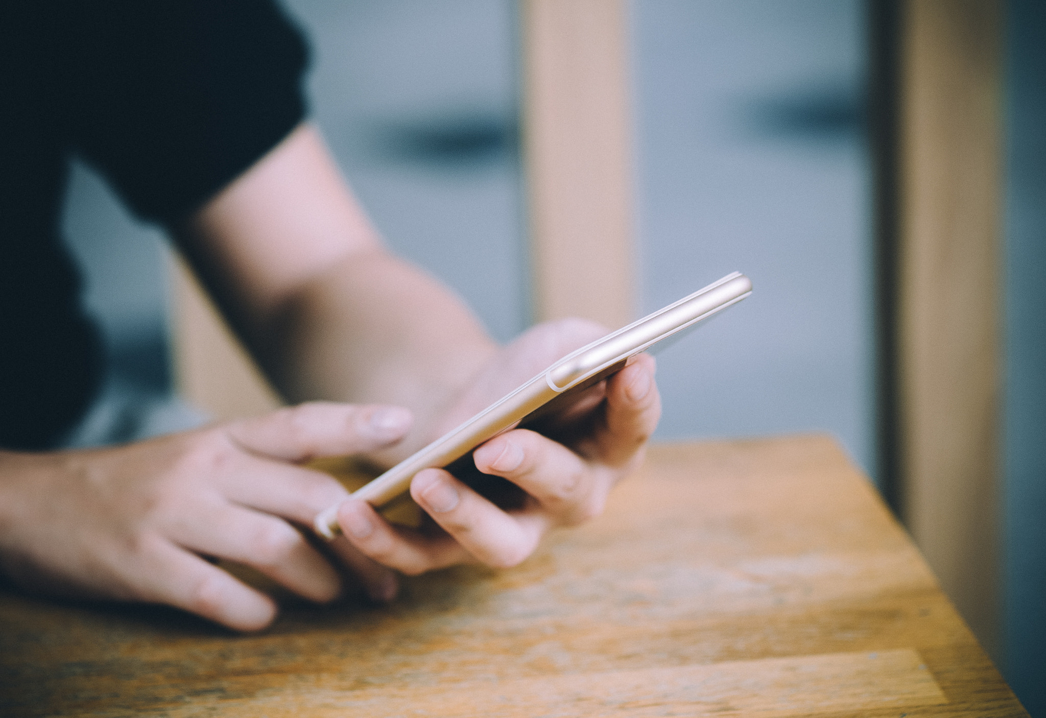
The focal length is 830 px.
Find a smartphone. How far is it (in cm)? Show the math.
Position in the image: (549, 391)
Edge pixels: (314, 526), (747, 278)
Size in pixels = sqrt((747 - 314)**2 + (526 - 278)**2) = 499 px
Actual size ~ 15.0 cm
Depth = focal length * actual size / size in pixels = 830 * 15.0 / 499 = 24.9 cm
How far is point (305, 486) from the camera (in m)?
0.332
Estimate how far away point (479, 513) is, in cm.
29.8
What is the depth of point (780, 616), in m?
0.337
